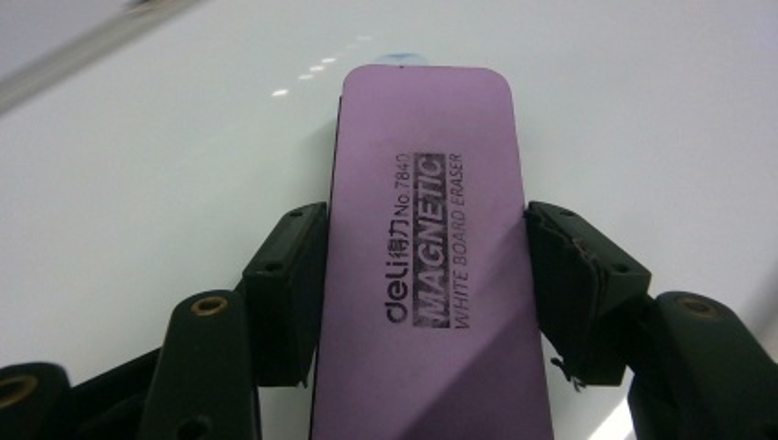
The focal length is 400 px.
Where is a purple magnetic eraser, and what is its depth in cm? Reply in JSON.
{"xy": [430, 373], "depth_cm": 7.8}
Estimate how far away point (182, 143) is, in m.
0.15
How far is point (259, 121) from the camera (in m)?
0.15
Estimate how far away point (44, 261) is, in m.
0.13
